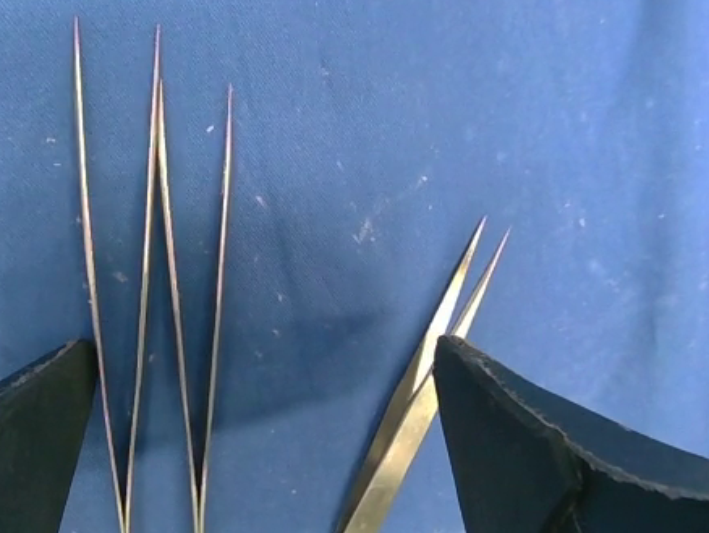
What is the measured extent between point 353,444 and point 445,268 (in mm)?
54

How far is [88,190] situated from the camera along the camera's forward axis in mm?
136

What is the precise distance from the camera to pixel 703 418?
220 millimetres

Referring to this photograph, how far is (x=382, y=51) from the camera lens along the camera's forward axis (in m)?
0.153

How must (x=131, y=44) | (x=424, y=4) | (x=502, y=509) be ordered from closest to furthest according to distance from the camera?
(x=502, y=509) < (x=131, y=44) < (x=424, y=4)

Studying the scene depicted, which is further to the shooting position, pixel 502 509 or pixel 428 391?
pixel 428 391

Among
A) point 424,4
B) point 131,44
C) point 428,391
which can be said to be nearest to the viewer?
point 131,44

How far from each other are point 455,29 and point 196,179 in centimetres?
7.5

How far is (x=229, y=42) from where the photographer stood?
5.49 inches

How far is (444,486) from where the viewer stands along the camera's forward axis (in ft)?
0.618

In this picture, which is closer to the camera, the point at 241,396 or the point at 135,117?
the point at 135,117

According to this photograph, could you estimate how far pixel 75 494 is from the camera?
15.0 centimetres

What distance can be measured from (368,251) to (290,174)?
29 mm

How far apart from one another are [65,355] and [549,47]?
0.465 ft

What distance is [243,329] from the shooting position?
15.6 centimetres

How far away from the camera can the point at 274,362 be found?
0.161 m

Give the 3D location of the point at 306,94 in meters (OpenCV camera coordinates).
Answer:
(-0.011, -0.041, 0.149)

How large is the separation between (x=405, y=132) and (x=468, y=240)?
3.5 centimetres

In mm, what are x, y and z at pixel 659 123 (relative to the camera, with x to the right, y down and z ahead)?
(88, -41, 187)

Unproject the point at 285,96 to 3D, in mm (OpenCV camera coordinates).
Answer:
(-16, -40, 147)

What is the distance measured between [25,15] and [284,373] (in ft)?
0.335

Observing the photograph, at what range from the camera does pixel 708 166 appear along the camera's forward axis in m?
0.197

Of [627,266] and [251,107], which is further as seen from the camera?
[627,266]
